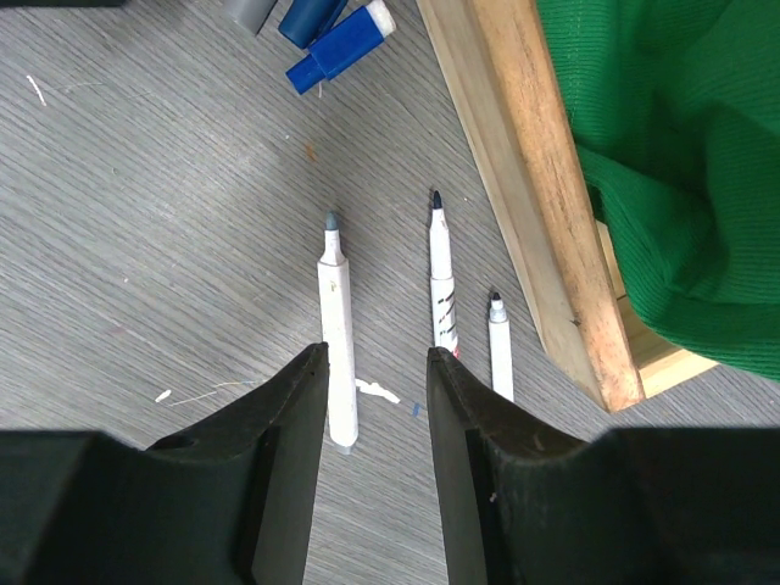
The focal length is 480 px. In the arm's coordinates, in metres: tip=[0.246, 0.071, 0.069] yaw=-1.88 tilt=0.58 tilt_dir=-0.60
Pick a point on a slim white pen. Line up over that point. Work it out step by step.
Slim white pen: at (332, 267)
Going straight down, the gripper lands at: (354, 298)
Gap right in the picture ≈ -0.009 m
Gap up in the picture ≈ 0.016 m
Picture right, in the arm's axes = (cos(yaw), sin(yaw)) = (cos(-1.88), sin(-1.88)) = (-0.304, -0.953)
Picture up, in the arm's axes = (-sin(yaw), cos(yaw)) = (0.953, -0.304)
Move = gap right × picture right + gap up × picture up = -0.009 × (-0.304, -0.953) + 0.016 × (0.953, -0.304) = (0.018, 0.004) m
New position = tip + move = (0.246, 0.071) + (0.018, 0.004) = (0.264, 0.075) m
Length of the move = √(0.018² + 0.004²) = 0.018 m
Already lined up (within 0.02 m)? 0.018 < 0.02, so yes
